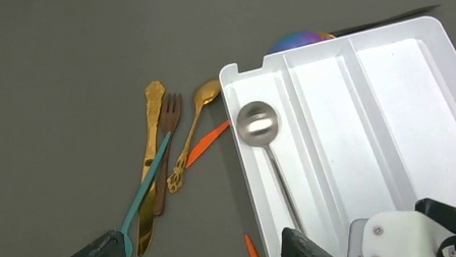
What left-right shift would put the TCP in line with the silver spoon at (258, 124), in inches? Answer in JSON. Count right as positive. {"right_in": 2.5}
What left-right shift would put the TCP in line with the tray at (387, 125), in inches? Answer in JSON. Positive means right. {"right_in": 8.4}
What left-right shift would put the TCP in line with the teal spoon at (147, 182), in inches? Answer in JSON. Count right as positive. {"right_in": -2.5}
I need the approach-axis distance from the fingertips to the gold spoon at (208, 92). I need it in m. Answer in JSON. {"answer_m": 0.332}
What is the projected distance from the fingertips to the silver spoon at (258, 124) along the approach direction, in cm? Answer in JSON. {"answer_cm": 26.5}
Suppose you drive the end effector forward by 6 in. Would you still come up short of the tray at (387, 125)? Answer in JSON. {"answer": true}
